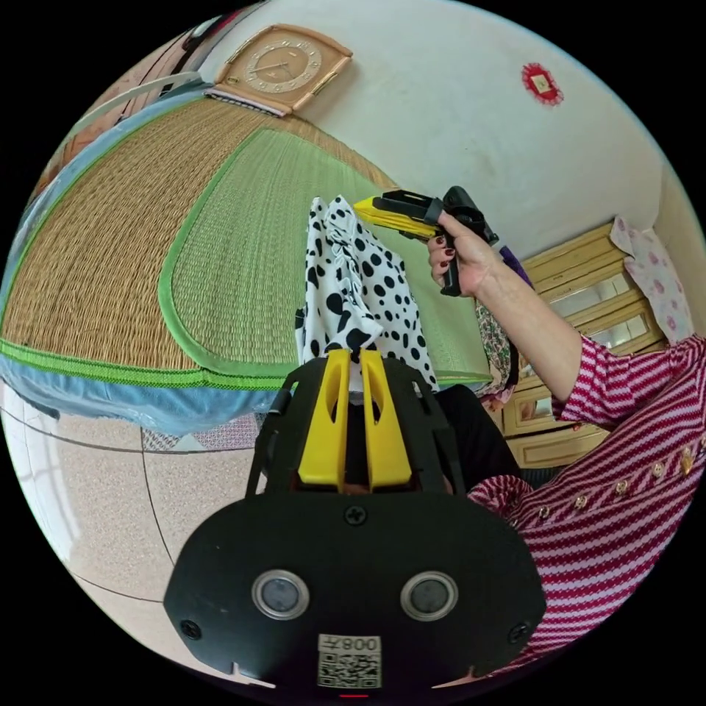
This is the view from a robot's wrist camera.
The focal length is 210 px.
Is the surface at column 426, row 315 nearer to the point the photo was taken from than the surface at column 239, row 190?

no

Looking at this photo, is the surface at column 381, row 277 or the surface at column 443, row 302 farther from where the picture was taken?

the surface at column 443, row 302

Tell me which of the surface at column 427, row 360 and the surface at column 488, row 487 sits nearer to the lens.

the surface at column 488, row 487

